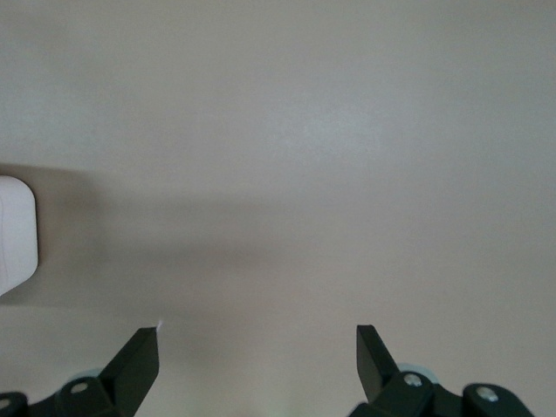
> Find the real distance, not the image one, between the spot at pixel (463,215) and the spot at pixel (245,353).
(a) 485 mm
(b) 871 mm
(a) 485 mm
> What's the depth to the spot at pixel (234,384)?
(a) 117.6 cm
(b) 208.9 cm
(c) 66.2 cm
(c) 66.2 cm
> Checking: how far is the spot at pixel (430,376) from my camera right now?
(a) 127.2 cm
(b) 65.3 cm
(b) 65.3 cm
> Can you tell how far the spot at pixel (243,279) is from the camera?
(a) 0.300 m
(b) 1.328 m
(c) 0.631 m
(c) 0.631 m
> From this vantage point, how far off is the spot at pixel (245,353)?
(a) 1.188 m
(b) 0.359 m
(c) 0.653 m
(c) 0.653 m
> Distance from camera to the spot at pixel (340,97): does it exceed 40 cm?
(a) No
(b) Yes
(b) Yes
